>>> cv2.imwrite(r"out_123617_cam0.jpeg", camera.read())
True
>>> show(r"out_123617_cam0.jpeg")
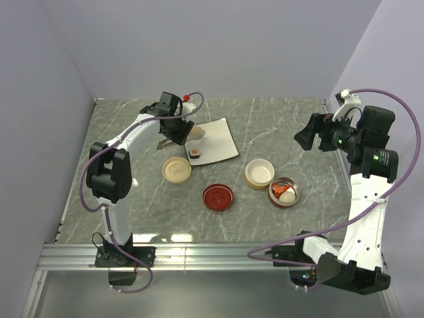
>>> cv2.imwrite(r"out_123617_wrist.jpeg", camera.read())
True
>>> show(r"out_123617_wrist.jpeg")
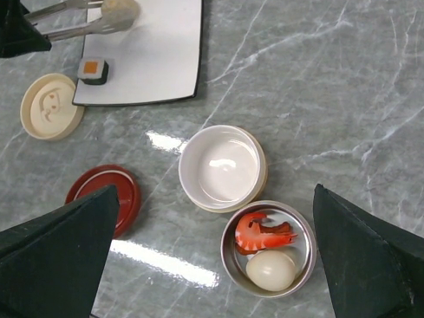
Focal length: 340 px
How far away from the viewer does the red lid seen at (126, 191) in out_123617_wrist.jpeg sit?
Around 508 mm.
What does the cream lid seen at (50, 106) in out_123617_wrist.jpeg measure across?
Around 98 mm.
